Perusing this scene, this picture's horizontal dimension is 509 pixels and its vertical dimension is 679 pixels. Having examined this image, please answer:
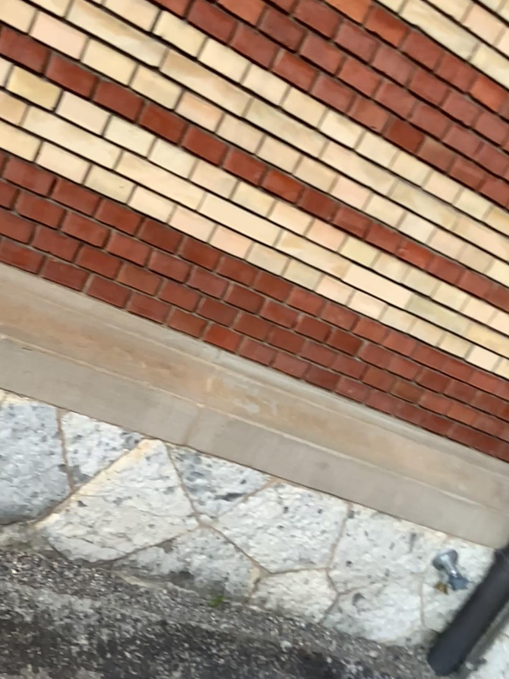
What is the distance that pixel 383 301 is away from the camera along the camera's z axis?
7.38 ft

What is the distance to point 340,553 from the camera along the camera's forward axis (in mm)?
2551

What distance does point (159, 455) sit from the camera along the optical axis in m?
2.20

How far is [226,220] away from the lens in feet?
6.62

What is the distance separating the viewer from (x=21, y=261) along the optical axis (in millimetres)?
1954

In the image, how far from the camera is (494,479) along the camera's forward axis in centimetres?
261

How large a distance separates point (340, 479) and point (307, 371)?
1.31 feet

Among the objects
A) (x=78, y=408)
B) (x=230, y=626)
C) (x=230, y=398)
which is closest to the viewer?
(x=78, y=408)

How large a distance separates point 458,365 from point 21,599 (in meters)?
1.56

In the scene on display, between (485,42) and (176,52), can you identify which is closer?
(176,52)

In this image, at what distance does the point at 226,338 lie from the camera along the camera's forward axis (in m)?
2.19

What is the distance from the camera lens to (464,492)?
8.42 feet

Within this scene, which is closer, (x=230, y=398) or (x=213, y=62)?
(x=213, y=62)

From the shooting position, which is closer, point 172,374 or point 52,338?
point 52,338

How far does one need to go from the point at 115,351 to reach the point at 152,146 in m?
0.59

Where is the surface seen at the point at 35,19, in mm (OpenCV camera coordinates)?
(-528, -771, 1696)

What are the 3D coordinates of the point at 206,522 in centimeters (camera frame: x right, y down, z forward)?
(-16, 60, 236)

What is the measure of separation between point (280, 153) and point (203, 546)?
1314mm

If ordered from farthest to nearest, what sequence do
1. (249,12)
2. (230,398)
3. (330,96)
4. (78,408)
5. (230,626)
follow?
(230,626)
(230,398)
(78,408)
(330,96)
(249,12)

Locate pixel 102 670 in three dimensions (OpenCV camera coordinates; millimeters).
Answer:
(-420, 915, 2006)

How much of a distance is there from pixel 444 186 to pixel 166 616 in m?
1.61

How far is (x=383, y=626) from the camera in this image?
276 cm

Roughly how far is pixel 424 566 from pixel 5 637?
149 centimetres
